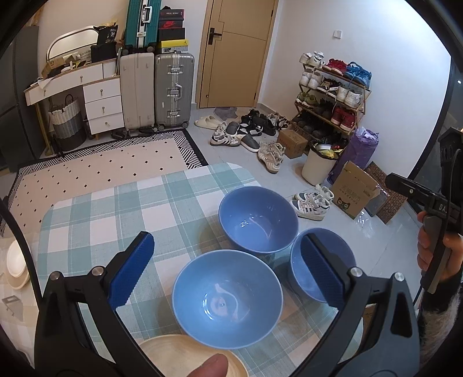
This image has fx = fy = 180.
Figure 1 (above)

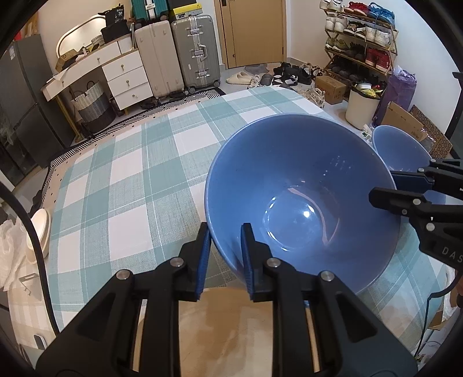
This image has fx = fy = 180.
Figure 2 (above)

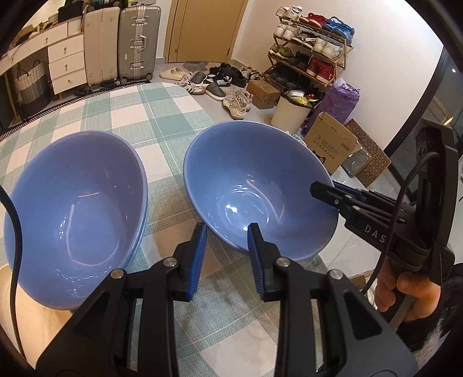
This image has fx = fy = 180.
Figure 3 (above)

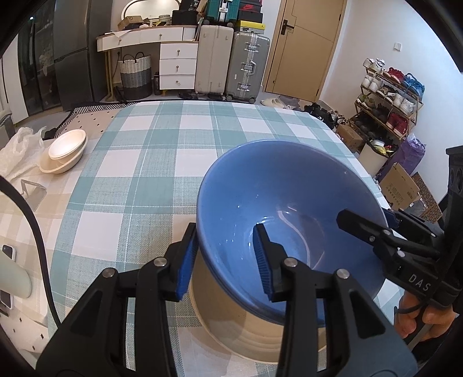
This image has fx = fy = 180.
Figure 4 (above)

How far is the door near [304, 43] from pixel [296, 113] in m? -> 2.45 m
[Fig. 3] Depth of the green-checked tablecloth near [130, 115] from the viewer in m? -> 0.37 m
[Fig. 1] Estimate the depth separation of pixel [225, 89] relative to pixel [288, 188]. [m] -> 1.02 m
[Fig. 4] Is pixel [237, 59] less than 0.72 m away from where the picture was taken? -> No
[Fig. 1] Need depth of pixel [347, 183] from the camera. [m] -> 1.30 m
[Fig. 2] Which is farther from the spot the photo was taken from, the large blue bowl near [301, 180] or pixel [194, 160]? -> Pixel [194, 160]
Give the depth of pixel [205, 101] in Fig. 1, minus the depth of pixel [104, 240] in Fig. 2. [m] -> 2.34 m
